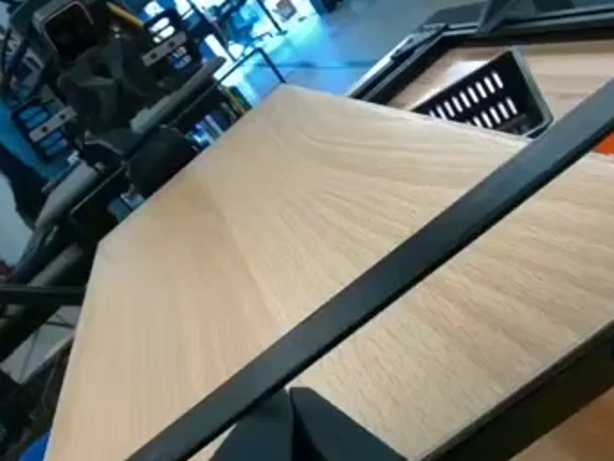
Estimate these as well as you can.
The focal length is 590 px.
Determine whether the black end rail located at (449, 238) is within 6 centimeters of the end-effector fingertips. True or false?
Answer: True
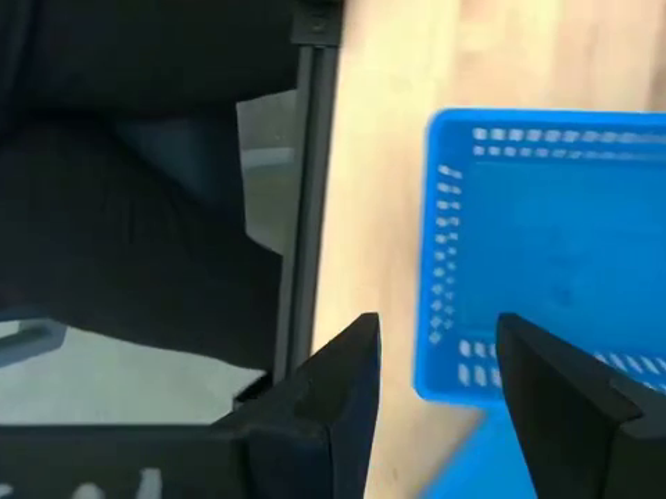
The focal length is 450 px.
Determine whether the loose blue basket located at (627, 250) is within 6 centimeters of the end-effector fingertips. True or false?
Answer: False
